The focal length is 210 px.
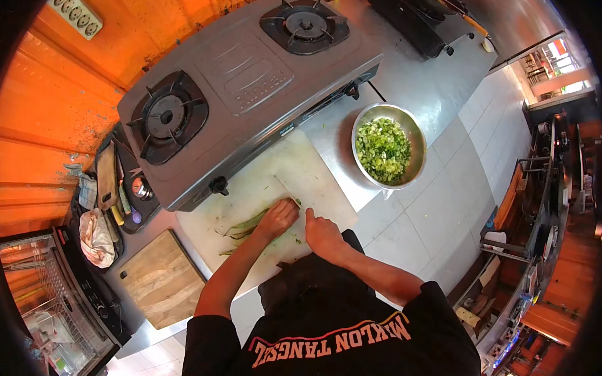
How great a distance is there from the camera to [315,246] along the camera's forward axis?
425mm

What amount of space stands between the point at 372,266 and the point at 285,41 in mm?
577

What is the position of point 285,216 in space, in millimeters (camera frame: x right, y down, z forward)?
(-38, 70, 503)

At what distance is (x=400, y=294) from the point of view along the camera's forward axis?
33.7 centimetres

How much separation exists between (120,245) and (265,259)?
22.97 inches

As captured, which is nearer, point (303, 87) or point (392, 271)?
point (392, 271)

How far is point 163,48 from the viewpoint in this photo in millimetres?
443

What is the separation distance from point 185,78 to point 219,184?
0.951ft

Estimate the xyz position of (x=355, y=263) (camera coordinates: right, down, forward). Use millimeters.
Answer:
(110, 152, 381)

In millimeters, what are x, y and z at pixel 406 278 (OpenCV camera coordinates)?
(224, 191, 358)

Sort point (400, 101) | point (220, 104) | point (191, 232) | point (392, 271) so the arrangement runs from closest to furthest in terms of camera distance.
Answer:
point (392, 271), point (220, 104), point (191, 232), point (400, 101)

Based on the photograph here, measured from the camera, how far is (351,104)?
0.620 meters

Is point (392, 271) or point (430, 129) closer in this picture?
point (392, 271)

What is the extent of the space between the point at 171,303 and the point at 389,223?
1.469 m

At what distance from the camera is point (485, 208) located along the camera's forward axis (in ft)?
5.192

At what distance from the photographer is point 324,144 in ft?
1.959

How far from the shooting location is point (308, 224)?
0.451 metres

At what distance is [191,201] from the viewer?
439 mm

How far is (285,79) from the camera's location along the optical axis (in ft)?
1.404

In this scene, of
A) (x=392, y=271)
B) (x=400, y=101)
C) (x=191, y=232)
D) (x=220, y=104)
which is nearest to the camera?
(x=392, y=271)

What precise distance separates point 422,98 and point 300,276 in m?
0.788

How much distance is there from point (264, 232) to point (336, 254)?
196 mm

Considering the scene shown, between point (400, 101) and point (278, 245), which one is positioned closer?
point (278, 245)
